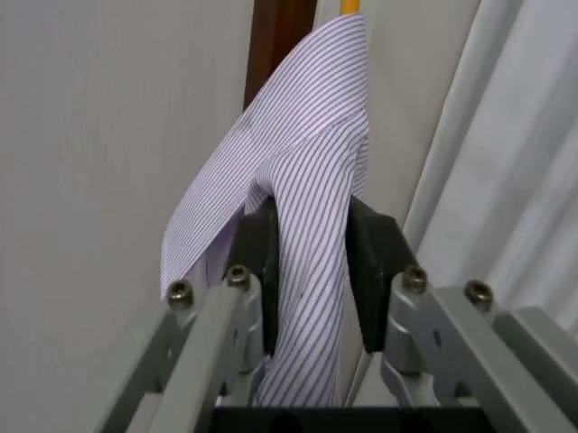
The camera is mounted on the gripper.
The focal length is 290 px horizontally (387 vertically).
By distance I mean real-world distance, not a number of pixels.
The distance of pixel <300, 96> from pixel <296, 164> is about 1.0 in.
Pixel <296, 164> has a depth from the camera of 4.9 in.
Seen from the camera, pixel <309, 188> lies at a depth of 4.7 in.
Pixel <300, 96> appears at a camera distance of 5.2 in.
The distance from the camera to pixel <300, 119> is 5.1 in.
